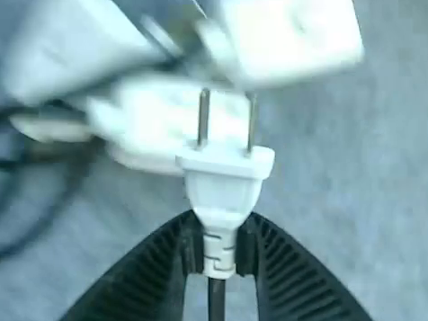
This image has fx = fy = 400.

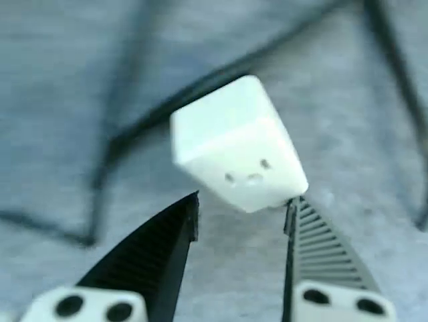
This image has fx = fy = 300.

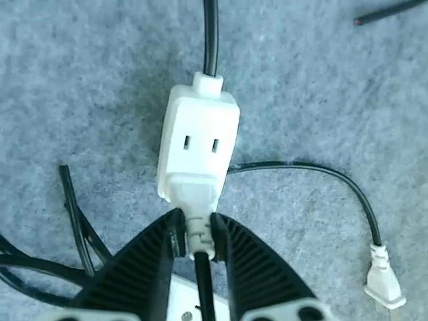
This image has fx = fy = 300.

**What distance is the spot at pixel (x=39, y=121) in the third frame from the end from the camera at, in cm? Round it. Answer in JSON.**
{"result_cm": 15}

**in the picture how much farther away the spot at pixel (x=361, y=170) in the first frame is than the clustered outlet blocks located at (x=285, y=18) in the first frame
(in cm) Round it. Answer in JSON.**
{"result_cm": 4}

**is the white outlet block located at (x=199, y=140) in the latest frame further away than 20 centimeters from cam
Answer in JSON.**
{"result": false}

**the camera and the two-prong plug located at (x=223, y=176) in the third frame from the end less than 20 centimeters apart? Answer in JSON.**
{"result": true}

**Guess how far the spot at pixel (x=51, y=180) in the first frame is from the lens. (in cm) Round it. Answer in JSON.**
{"result_cm": 18}

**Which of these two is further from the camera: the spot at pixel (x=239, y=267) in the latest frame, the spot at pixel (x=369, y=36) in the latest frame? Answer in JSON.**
{"result": "spot at pixel (x=369, y=36) in the latest frame"}

